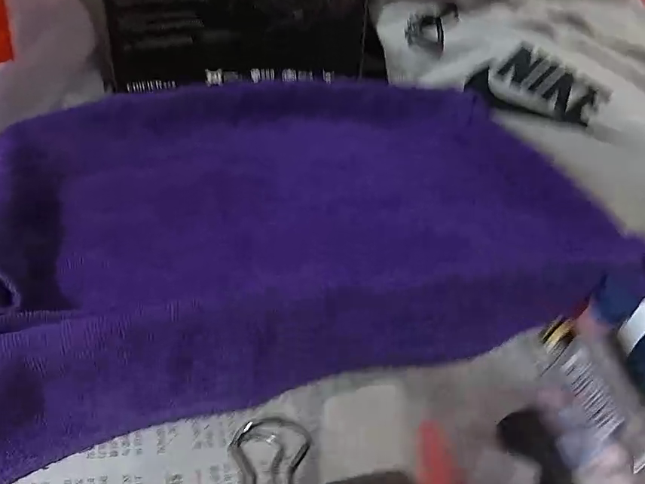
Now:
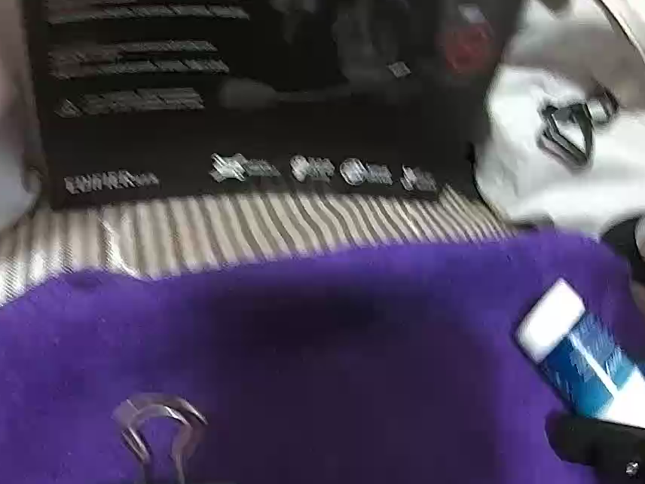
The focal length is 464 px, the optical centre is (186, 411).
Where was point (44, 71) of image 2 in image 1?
[115, 28]
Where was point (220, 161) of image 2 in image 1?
[209, 73]
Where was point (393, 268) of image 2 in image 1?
[281, 87]
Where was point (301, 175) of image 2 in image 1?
[256, 78]
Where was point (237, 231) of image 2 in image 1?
hidden
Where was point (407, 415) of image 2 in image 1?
[295, 146]
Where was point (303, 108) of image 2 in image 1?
[248, 41]
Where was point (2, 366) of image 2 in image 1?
[91, 118]
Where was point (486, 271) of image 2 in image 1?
[349, 93]
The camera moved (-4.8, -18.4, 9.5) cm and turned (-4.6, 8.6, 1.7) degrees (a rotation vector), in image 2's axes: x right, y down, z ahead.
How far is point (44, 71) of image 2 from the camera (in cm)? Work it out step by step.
Same point in image 1: (115, 28)
Lens distortion: too large to triangulate
Estimated depth ~ 12.6 cm
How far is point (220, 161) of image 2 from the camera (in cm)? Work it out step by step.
Same point in image 1: (209, 73)
Lens distortion: too large to triangulate
Estimated depth ~ 17.9 cm
